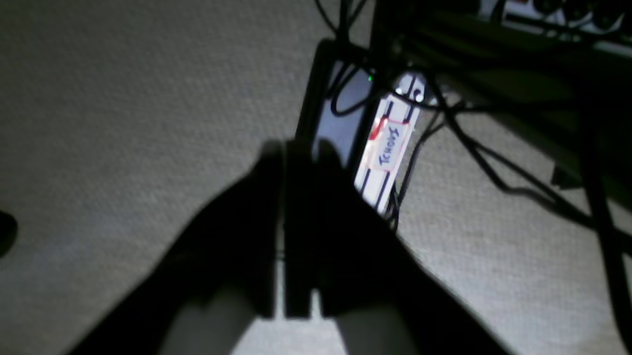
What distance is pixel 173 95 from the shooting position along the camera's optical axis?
59.8 cm

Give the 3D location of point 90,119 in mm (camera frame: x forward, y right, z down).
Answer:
(606, -338, -86)

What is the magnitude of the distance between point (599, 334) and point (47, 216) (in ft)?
3.48

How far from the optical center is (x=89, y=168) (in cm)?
63.7

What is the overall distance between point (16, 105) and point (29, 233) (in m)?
0.22

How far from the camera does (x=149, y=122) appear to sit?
61.2 cm

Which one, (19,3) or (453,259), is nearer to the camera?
(19,3)

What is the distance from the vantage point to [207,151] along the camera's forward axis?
0.64 meters

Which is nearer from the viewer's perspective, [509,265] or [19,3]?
[19,3]

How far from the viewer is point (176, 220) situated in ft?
2.23

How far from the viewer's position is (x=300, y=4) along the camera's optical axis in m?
0.56

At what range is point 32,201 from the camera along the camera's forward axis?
65.4 cm

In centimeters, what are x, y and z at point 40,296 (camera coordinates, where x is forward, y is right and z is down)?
(72.9, -51.8, 22.4)

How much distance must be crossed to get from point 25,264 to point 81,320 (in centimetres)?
14.9

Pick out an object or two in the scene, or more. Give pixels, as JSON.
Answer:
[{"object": "white handwritten label", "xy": [389, 146]}]

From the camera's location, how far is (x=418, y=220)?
0.70 m

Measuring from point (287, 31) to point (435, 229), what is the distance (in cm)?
40.2
